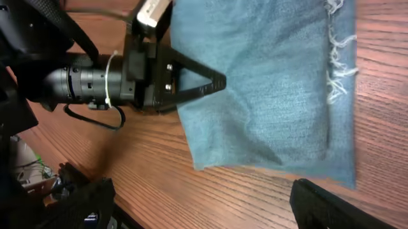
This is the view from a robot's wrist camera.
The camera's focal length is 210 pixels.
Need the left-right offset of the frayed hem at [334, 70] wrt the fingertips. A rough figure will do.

right 13 centimetres

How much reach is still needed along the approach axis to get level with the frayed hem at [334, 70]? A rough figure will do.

13 centimetres

